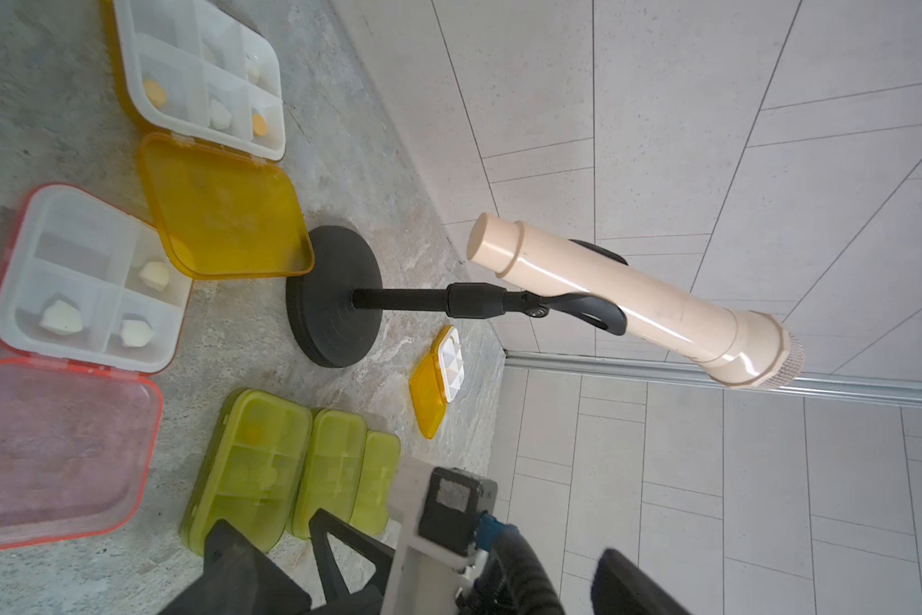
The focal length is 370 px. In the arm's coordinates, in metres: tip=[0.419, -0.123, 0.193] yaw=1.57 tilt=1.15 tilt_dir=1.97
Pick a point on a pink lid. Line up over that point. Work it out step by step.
Pink lid: pixel (46, 452)
Where the gripper would land: (81, 450)
Error right in the image ≈ -0.012 m
Error up in the image ≈ 0.003 m
Image right, in the arm's axes = (cos(yaw), sin(yaw)) = (cos(1.57), sin(1.57)) = (0.001, 1.000)
Image up, in the arm's axes = (-sin(yaw), cos(yaw)) = (-1.000, 0.001)
Move = error right · image right + error up · image up = -0.012 · (0.001, 1.000) + 0.003 · (-1.000, 0.001) = (-0.003, -0.012) m
Goal = tip + move = (0.419, -0.123) + (-0.003, -0.012) = (0.416, -0.135) m
Distance to move = √((-0.003)² + (-0.012)²) = 0.012 m
Lined up to begin with (within 0.02 m)? 0.012 < 0.02, so yes
